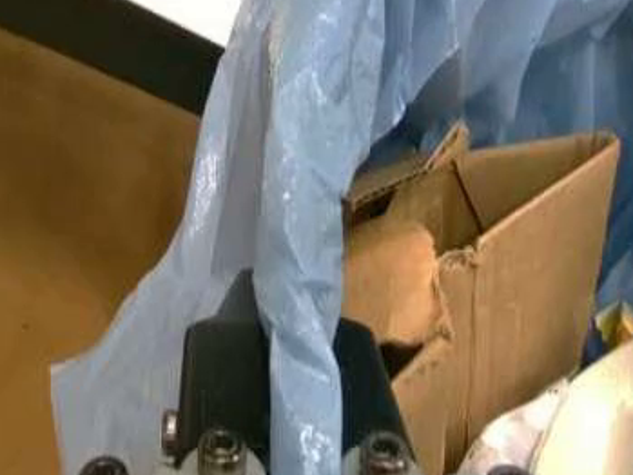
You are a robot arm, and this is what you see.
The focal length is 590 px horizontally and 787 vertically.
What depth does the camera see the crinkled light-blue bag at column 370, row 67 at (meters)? 0.108 m
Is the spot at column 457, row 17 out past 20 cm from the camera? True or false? false
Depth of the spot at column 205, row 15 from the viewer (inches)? 10.0 in
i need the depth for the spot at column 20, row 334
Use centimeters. 94.6 cm
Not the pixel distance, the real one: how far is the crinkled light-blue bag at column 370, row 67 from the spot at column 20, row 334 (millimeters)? 998 mm
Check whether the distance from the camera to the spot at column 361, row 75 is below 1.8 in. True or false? false
